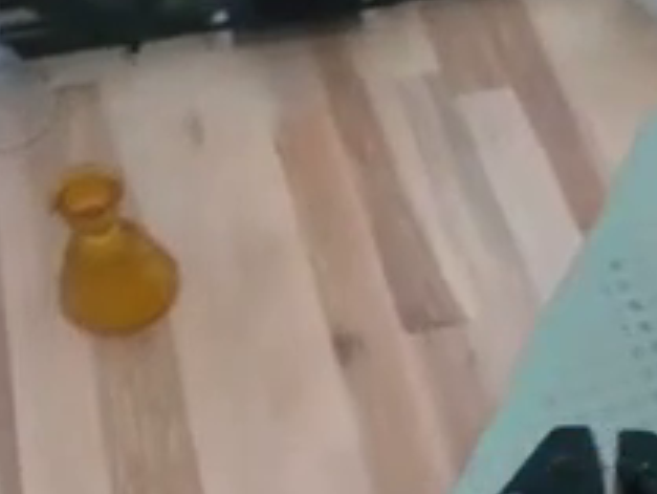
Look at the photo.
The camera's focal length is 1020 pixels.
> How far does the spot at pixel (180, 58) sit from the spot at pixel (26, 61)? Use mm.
103
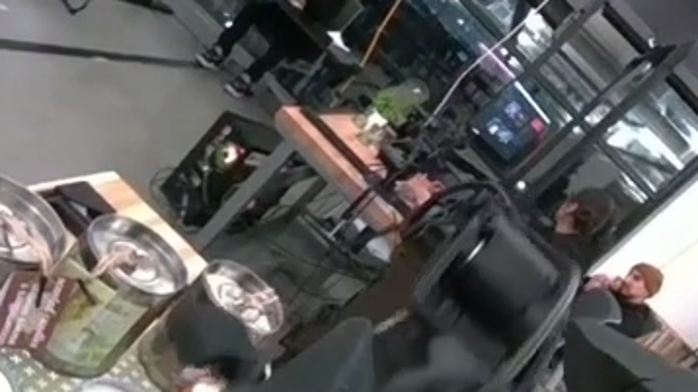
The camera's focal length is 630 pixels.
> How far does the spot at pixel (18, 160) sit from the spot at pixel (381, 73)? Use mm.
2461
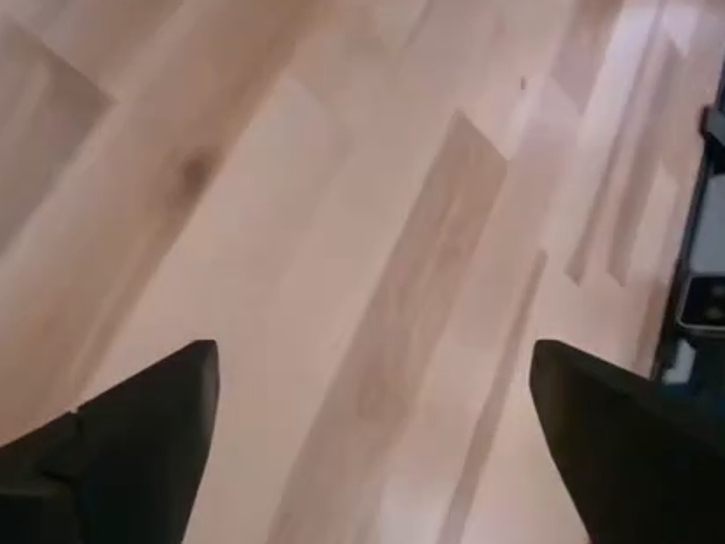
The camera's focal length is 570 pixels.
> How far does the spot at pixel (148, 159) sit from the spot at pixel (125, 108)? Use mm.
21
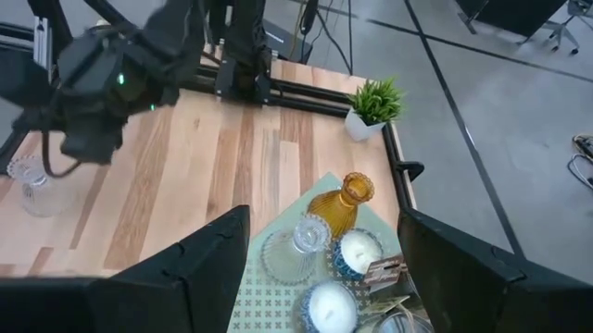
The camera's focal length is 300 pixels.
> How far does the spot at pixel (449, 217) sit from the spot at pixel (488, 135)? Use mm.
1073
